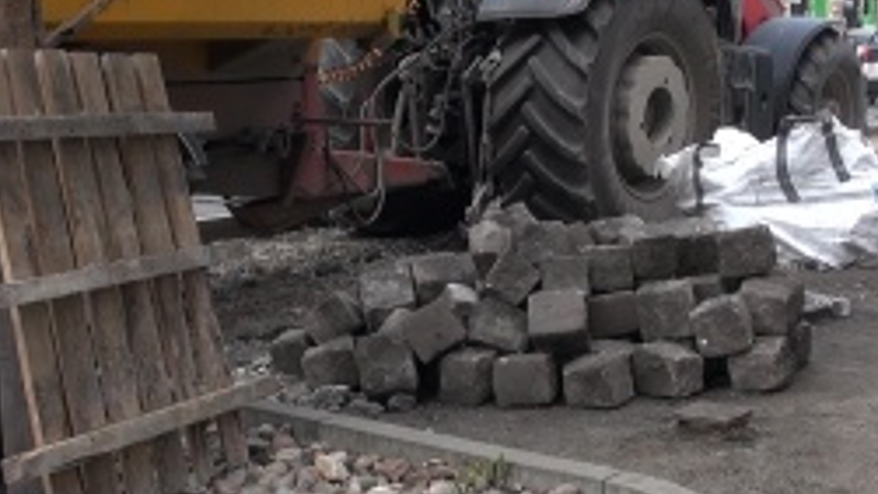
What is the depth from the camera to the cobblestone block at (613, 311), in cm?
580.9
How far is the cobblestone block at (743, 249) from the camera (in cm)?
608.2
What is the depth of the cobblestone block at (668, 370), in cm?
565.6
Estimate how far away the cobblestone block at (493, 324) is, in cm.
568.0
